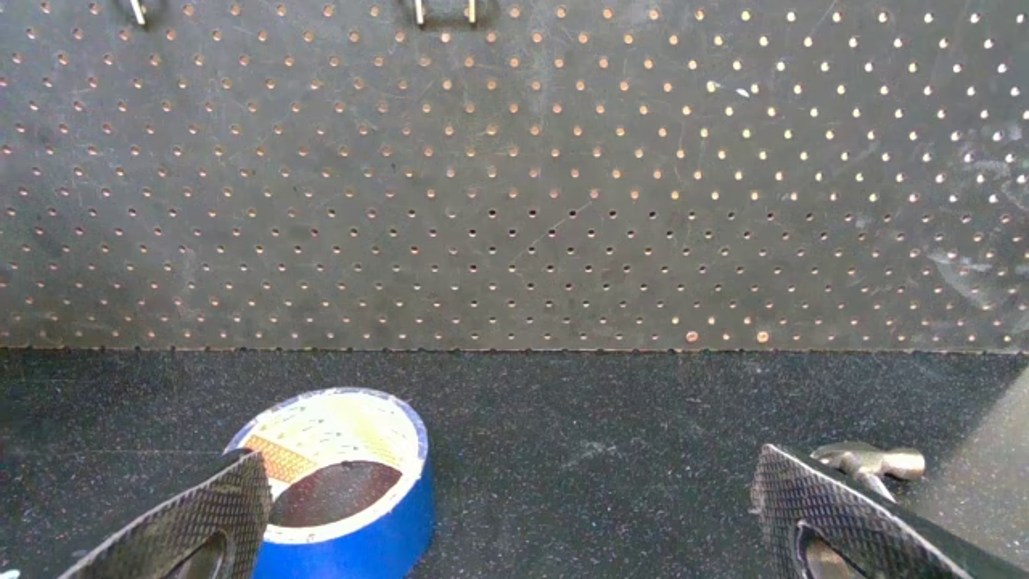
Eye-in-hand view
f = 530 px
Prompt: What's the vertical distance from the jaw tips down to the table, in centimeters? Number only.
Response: 15.5

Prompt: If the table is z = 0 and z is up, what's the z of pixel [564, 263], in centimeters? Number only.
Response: 6.9

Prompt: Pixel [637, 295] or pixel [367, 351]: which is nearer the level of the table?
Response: pixel [367, 351]

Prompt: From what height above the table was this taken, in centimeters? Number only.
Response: 23.2

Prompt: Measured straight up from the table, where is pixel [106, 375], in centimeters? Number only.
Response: 0.0

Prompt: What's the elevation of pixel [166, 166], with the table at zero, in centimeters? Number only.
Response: 13.3

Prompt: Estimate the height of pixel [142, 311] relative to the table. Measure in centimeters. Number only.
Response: 3.1

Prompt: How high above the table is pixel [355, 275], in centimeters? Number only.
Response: 6.0

